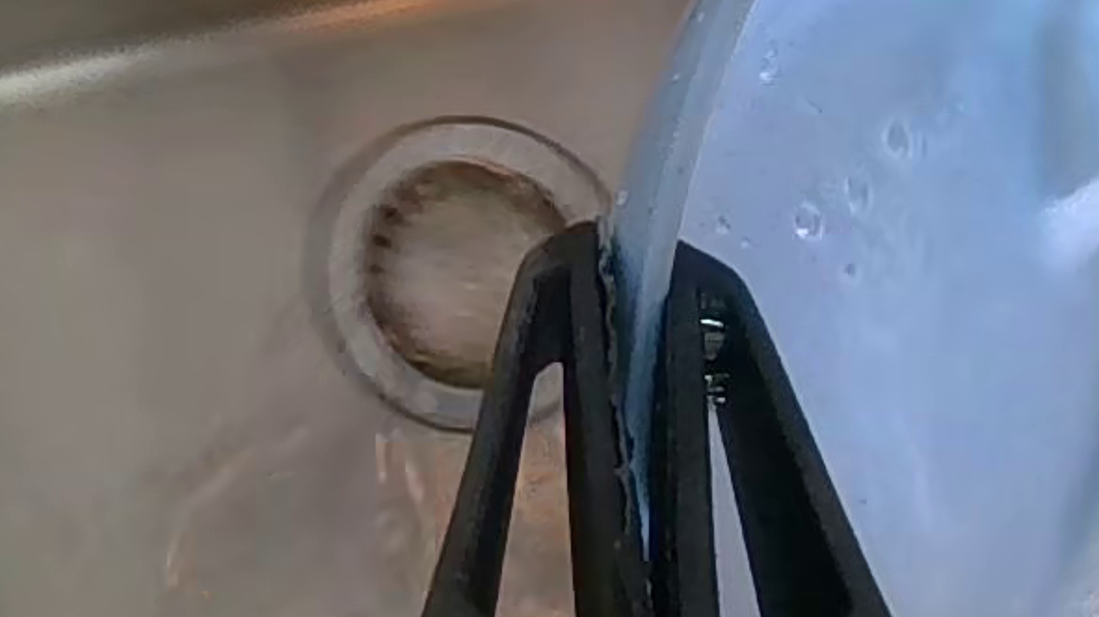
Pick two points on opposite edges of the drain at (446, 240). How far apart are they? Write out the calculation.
Physical size ≈ 11.0 cm
Opposite edges: (365, 377), (515, 127)
Size in the image = sqrt((515 - 365)^2 + (377 - 127)^2) = 292 px
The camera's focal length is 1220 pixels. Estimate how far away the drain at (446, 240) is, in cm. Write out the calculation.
Distance = focal length * physical size / size in the image = 1220 * 11.0 / 292 = 46.0 cm
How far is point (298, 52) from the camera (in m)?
0.443
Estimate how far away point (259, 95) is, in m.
0.439
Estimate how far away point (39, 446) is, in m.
0.404
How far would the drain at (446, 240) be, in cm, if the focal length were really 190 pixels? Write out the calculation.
Distance = focal length * physical size / size in the image = 190 * 11.0 / 292 = 7.2 cm
